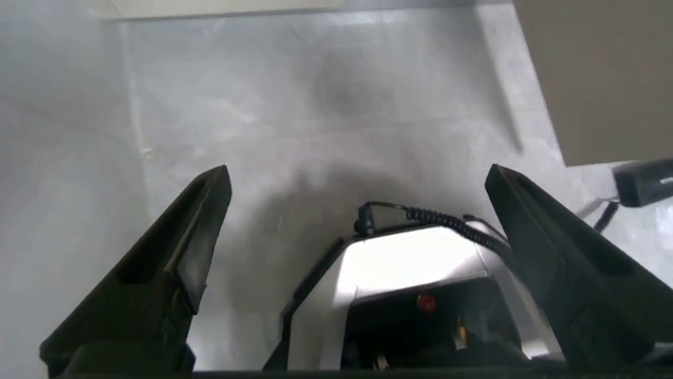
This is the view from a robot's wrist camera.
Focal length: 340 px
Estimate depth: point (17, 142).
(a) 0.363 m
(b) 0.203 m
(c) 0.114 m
(a) 0.363 m

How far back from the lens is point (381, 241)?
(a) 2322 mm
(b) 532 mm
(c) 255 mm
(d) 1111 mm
(b) 532 mm

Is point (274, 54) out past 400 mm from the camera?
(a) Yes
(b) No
(a) Yes

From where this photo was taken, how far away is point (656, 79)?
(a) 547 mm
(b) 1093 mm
(a) 547 mm

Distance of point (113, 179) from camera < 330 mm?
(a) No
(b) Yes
(a) No

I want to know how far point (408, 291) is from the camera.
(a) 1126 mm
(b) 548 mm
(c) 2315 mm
(b) 548 mm

